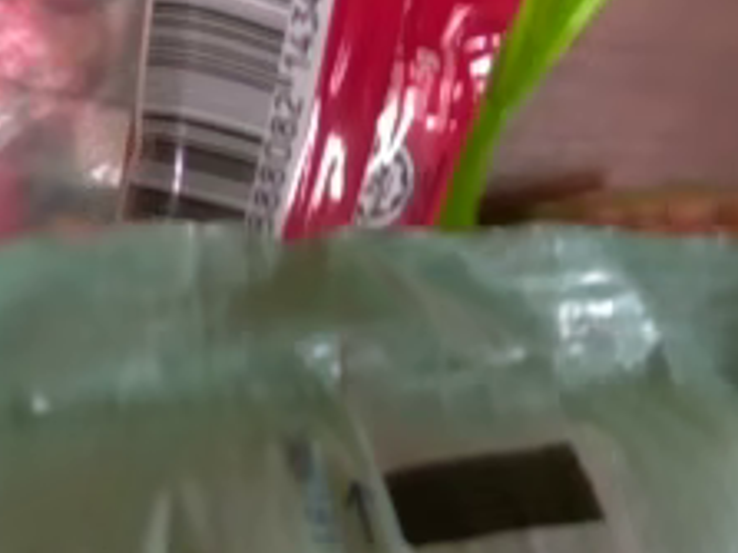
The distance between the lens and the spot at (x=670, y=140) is 30 cm.
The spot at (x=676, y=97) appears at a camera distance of 30 cm.
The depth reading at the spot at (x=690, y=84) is 30 cm.
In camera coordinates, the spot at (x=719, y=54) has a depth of 31 cm.
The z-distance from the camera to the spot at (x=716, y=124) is 31 cm.
